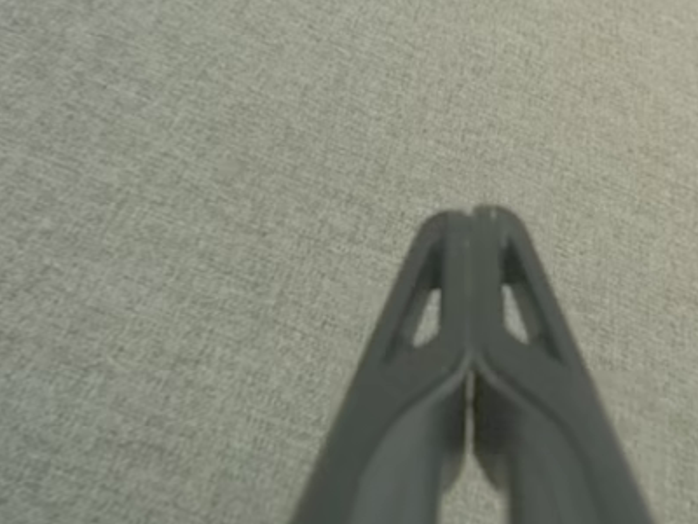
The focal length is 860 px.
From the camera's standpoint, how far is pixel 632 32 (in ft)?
1.003

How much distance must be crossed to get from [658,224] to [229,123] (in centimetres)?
12.4

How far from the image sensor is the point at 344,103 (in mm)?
234

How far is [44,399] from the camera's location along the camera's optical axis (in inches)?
6.62

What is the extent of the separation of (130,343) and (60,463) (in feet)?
0.087

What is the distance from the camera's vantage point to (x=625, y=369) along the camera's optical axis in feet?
0.669

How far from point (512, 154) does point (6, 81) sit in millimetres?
132

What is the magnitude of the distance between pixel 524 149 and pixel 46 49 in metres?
0.130

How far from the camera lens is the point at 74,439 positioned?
166mm

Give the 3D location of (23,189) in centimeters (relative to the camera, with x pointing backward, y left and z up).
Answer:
(-19.1, 7.0, 1.6)

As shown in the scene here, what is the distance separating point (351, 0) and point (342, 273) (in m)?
0.107

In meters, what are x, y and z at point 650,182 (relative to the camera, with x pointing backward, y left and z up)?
(-0.249, -0.092, 0.024)

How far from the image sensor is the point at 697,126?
276 millimetres

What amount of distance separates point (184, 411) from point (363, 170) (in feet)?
0.261

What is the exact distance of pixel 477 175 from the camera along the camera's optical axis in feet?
0.753

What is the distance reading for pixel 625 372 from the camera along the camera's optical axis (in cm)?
20.3

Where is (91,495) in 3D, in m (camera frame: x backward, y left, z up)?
(-0.161, 0.045, -0.041)

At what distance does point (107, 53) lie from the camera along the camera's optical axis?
22.2 cm
